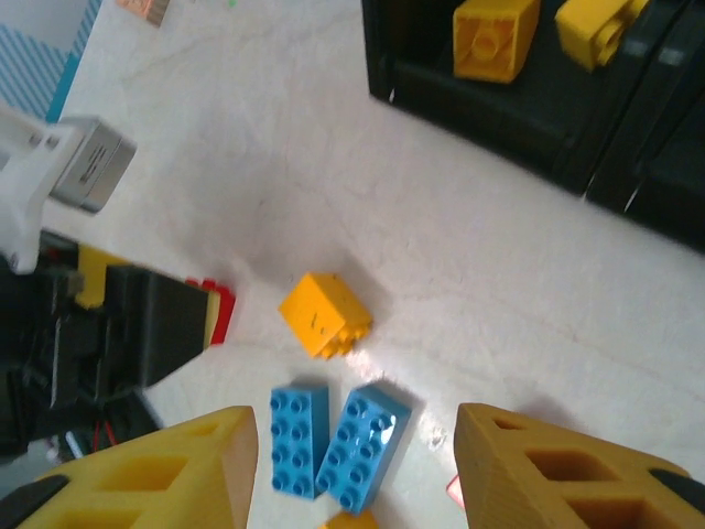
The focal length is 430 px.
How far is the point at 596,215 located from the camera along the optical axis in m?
0.201

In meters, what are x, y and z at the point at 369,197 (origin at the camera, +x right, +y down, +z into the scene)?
(0.014, -0.042, 0.265)

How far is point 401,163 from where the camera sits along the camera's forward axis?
25.5 centimetres

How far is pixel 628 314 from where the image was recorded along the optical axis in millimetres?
192

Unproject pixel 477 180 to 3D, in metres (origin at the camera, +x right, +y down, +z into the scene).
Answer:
(0.070, -0.046, 0.231)

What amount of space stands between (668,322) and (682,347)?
11 millimetres

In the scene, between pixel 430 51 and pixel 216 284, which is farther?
pixel 216 284

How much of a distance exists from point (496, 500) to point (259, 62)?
326 millimetres

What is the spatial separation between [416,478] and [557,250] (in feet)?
0.475

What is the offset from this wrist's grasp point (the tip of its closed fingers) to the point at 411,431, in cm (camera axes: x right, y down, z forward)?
(3.5, 5.8, 15.1)

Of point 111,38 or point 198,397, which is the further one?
point 111,38

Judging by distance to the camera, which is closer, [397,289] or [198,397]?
[397,289]

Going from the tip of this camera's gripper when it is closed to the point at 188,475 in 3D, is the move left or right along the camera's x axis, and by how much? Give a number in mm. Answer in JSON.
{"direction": "left", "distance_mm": 25}

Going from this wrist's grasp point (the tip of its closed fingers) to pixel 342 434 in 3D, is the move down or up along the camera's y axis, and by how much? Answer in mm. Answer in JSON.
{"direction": "down", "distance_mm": 60}

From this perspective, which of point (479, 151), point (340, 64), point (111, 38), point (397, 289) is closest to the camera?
point (479, 151)

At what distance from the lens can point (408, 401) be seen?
0.246 m

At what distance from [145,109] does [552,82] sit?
341 millimetres

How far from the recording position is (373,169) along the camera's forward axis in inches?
10.42

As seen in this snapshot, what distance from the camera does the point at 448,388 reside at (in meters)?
0.234

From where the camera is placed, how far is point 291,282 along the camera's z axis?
294 millimetres

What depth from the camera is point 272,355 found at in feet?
0.982

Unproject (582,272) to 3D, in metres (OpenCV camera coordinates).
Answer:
(0.111, 0.003, 0.203)

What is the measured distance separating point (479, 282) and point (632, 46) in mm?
125

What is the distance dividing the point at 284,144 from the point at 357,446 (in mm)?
202

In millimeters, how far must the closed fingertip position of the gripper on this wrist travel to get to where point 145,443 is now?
41

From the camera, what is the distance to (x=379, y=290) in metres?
0.259

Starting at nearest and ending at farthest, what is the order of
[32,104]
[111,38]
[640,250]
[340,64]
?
[640,250], [340,64], [111,38], [32,104]
